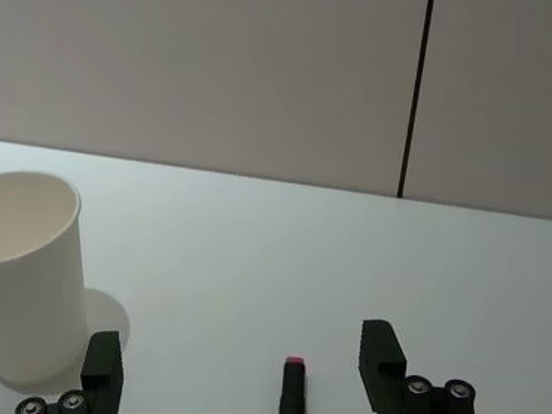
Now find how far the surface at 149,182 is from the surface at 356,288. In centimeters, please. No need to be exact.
They're about 22 centimeters apart.
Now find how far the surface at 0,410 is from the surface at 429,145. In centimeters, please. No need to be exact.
They're about 38 centimeters apart.
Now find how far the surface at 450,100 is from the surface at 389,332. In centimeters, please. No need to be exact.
They're about 35 centimeters apart.
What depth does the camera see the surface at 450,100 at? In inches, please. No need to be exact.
19 inches from the camera.
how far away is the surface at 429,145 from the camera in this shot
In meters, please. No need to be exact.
Roughly 0.50 meters from the viewpoint.
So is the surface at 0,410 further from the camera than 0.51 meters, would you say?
nope
